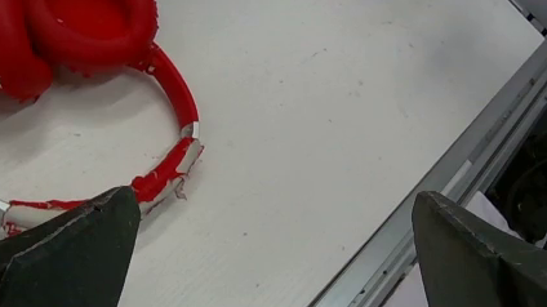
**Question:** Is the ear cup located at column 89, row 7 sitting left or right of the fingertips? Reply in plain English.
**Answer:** Left, I think.

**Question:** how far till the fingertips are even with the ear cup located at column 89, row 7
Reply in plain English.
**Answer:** Close to 20.4 cm.

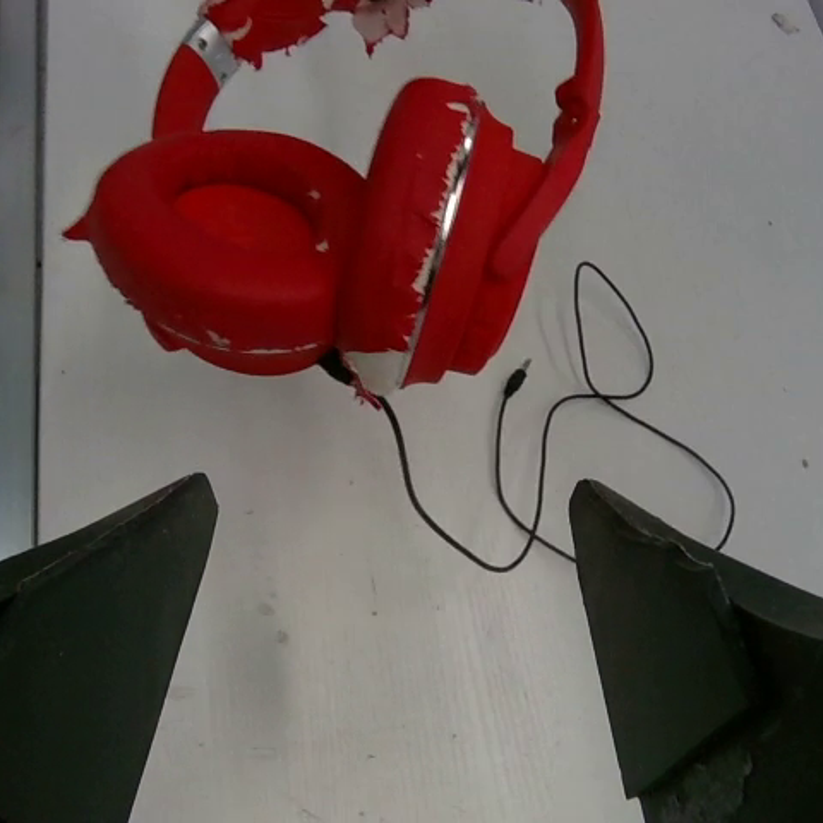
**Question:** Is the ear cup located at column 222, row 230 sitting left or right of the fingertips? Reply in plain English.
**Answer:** Left, I think.

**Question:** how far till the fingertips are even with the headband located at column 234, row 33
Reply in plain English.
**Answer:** Close to 20.3 cm.

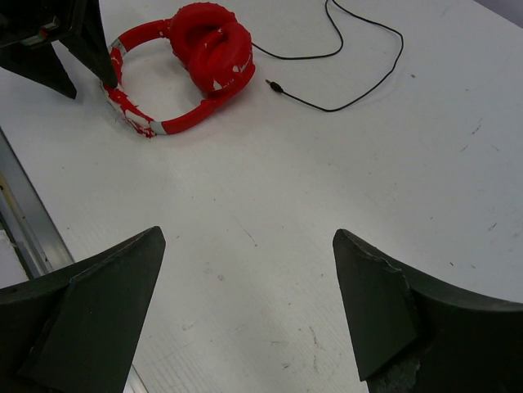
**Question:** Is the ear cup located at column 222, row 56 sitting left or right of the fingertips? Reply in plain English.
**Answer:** Left, I think.

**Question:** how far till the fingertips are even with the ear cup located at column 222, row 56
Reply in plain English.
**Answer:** Close to 27.4 cm.

